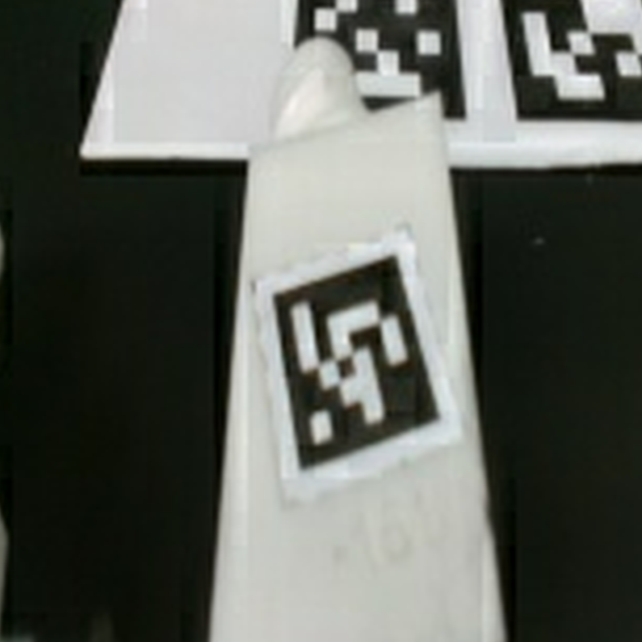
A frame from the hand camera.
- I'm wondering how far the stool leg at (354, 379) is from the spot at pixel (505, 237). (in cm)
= 7.7
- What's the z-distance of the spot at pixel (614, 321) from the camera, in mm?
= 142
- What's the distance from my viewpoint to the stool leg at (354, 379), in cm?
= 9.0
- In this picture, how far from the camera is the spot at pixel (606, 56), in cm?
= 18.3
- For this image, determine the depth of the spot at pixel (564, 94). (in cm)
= 17.6
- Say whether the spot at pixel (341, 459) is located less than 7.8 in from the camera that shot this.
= yes
